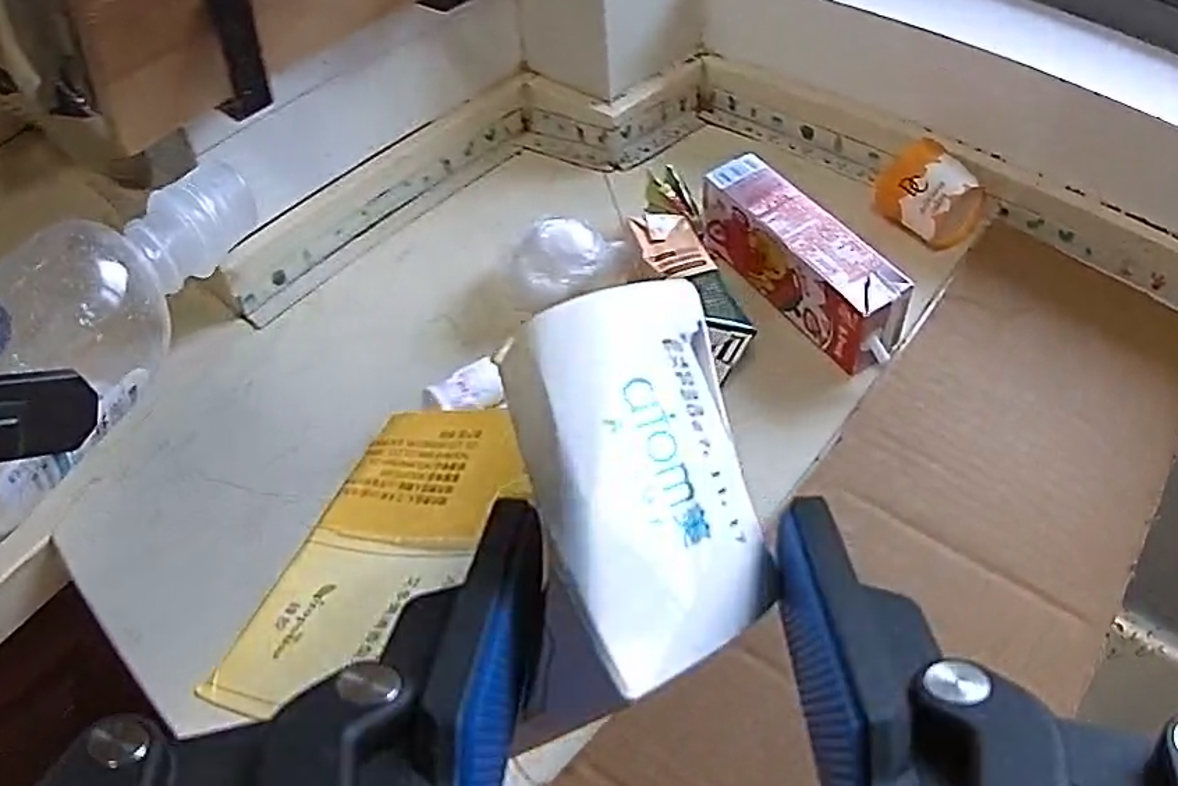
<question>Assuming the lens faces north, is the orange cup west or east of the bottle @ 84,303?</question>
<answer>east</answer>
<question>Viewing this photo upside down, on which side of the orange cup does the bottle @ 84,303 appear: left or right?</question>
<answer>right</answer>
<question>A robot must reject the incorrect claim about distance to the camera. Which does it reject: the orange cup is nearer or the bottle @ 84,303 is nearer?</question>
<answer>the orange cup is nearer</answer>
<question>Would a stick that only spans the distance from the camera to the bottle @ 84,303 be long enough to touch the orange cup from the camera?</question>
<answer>no</answer>
